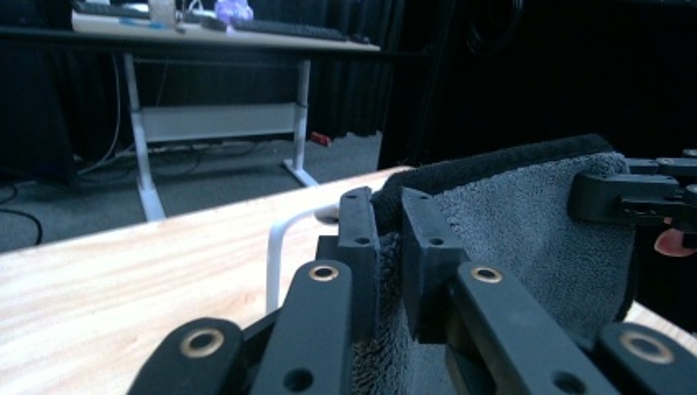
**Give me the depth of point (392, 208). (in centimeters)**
10.0

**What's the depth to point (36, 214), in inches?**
54.7

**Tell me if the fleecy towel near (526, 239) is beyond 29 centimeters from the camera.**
no

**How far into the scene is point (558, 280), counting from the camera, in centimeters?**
18.0

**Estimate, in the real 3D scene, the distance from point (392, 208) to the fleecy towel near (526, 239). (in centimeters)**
9.5

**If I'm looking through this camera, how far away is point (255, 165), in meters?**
2.006

